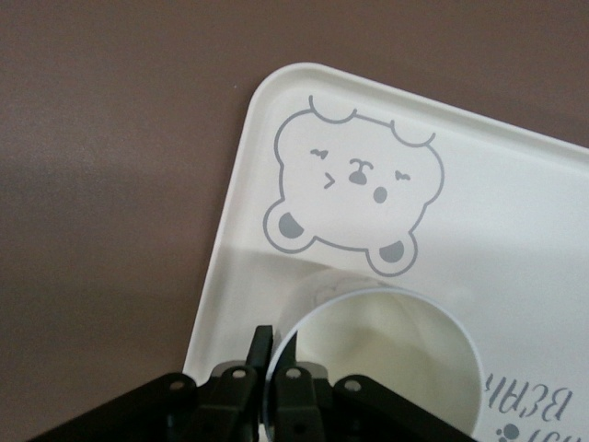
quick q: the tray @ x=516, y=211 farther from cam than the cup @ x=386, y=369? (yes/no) Yes.
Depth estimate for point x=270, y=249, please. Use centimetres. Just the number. 20.4
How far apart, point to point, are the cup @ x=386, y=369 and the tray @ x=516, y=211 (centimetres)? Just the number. 12.8
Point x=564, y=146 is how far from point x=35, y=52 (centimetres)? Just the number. 30.5
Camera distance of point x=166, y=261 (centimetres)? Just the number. 20.1
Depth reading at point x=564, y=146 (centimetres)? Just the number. 21.3
